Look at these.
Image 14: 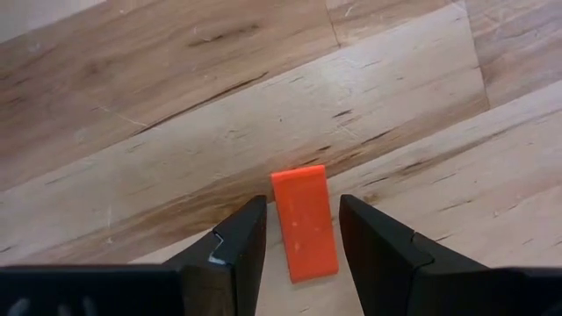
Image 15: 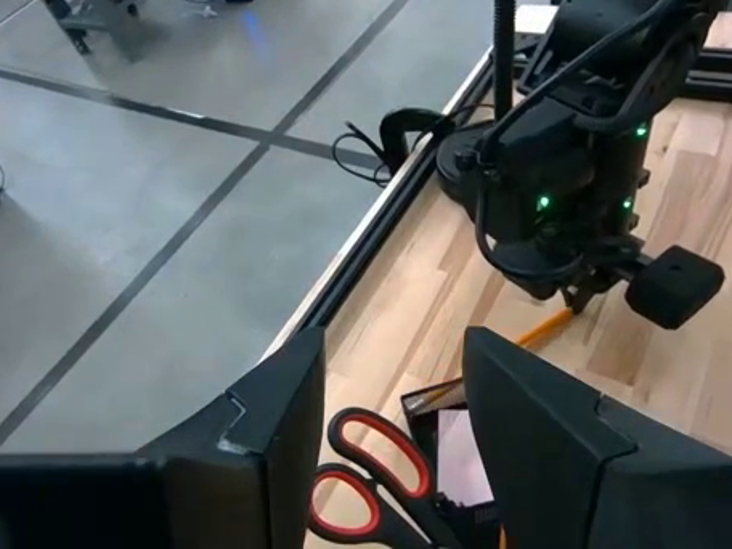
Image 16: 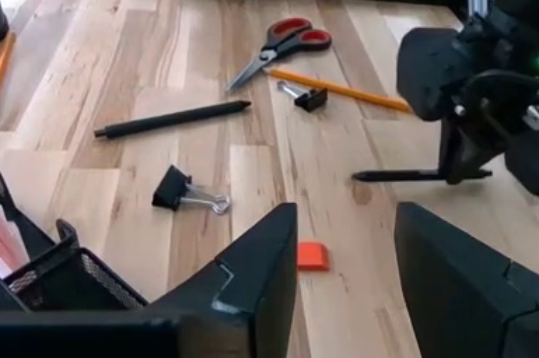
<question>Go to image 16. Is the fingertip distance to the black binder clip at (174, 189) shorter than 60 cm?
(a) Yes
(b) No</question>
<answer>a</answer>
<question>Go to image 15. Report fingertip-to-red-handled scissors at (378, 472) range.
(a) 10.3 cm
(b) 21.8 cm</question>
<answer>b</answer>
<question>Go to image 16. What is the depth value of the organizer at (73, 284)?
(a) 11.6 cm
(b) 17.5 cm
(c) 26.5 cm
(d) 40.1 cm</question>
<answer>c</answer>
